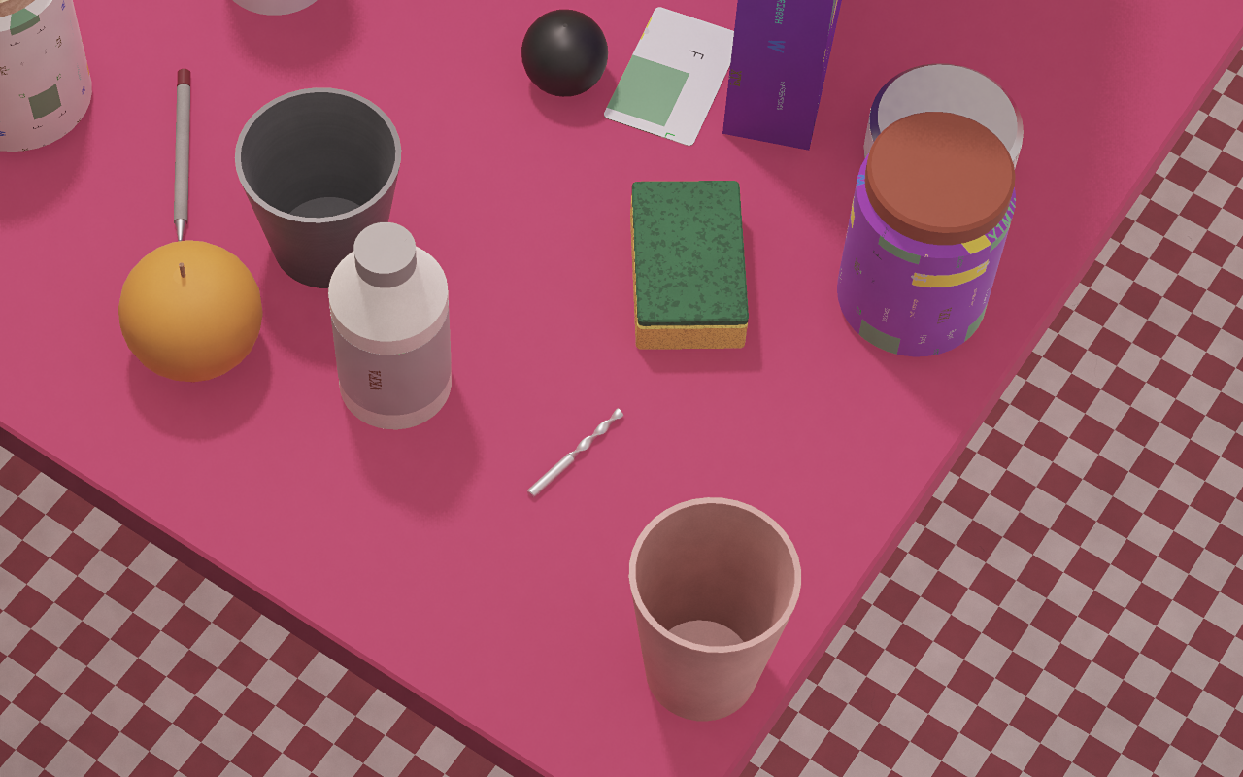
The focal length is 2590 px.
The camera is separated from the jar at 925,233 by 4 feet.
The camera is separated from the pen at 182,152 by 5 feet.
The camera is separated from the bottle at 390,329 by 4 feet.
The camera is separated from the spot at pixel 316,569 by 4 feet.
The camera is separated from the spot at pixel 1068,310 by 8 feet.
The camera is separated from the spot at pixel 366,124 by 4 feet.
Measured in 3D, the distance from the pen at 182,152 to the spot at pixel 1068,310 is 4 feet.
